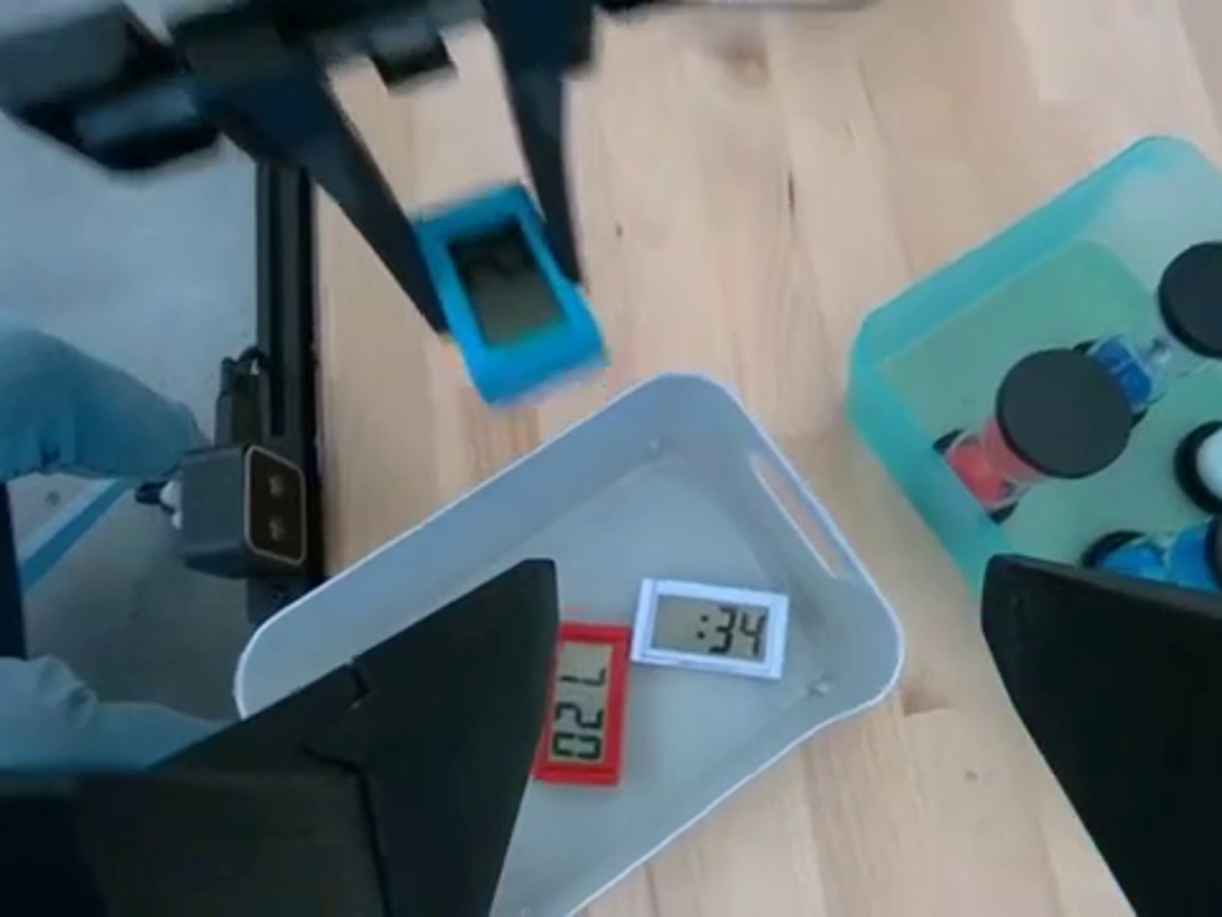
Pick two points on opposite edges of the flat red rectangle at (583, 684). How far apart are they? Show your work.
Physical size ≈ 6.1 cm
Endpoints: (577, 782), (588, 625)
Size in pixels = sqrt((588 - 577)^2 + (782 - 625)^2) = 157 px
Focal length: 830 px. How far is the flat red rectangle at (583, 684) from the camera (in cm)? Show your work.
Depth = focal length * physical size / size in pixels = 830 * 6.1 / 157 = 32.2 cm
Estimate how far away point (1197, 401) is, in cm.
39.8
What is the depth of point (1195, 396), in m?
0.399
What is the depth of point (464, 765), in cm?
7.6
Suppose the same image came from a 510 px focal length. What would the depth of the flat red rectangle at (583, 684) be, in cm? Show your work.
Depth = focal length * physical size / size in pixels = 510 * 6.1 / 157 = 19.8 cm
